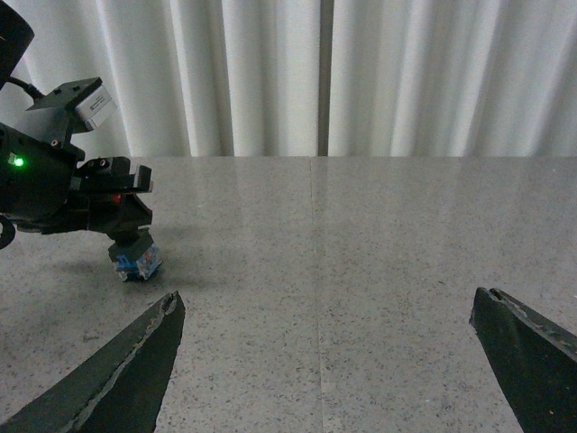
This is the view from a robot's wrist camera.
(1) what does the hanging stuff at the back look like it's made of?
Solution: it looks like pale fabric hanging in folds.
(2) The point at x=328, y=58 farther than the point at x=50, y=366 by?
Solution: 33.7 centimeters
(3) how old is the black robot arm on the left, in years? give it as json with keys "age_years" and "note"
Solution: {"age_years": null, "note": "can't tell the arm's age from a photo"}
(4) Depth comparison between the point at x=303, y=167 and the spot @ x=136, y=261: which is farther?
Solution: the point at x=303, y=167
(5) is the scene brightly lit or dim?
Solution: fairly bright, with soft light
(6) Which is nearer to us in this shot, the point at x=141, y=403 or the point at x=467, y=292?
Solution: the point at x=141, y=403
